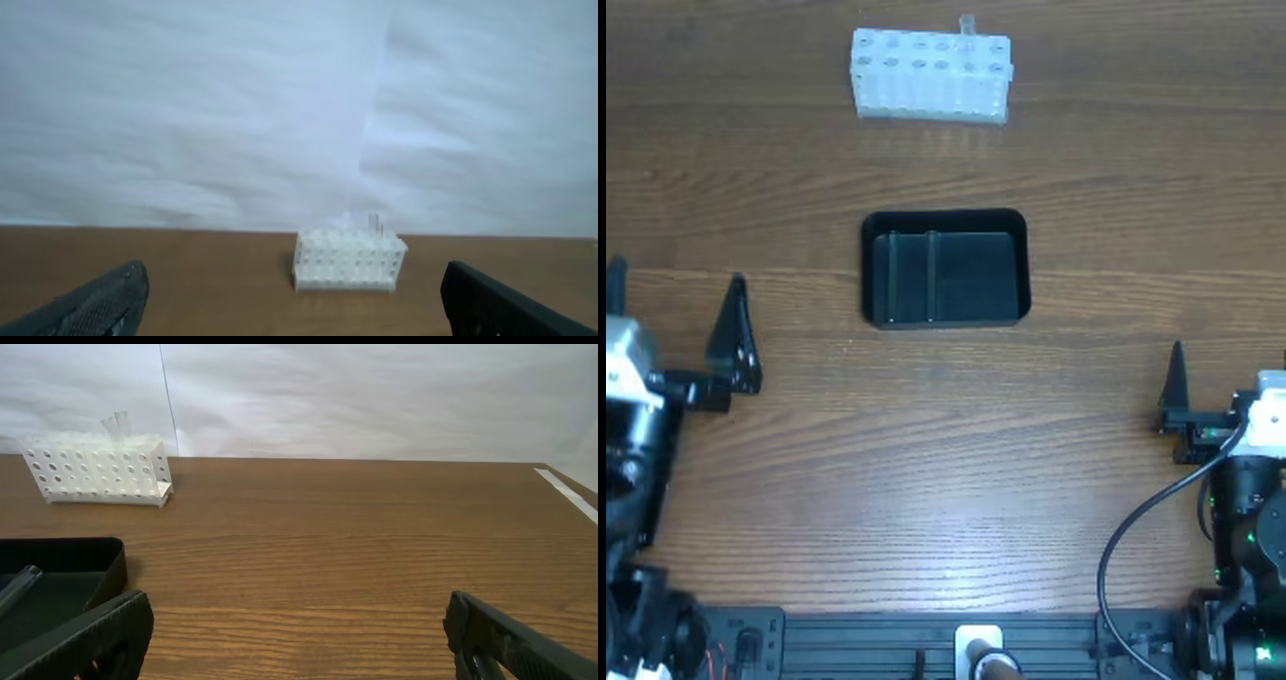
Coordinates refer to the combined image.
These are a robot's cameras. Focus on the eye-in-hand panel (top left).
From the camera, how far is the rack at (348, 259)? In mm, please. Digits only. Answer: 501
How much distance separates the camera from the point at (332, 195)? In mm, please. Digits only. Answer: 670
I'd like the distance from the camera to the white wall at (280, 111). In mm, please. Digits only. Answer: 583
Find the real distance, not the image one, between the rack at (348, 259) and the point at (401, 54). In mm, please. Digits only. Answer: 396
